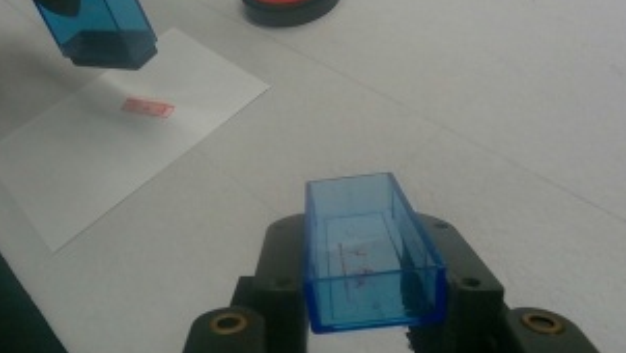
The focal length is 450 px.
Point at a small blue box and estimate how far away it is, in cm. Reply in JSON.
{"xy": [374, 262], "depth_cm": 8.8}
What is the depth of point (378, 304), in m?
0.08
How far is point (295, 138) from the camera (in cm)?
24.1
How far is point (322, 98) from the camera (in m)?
0.25
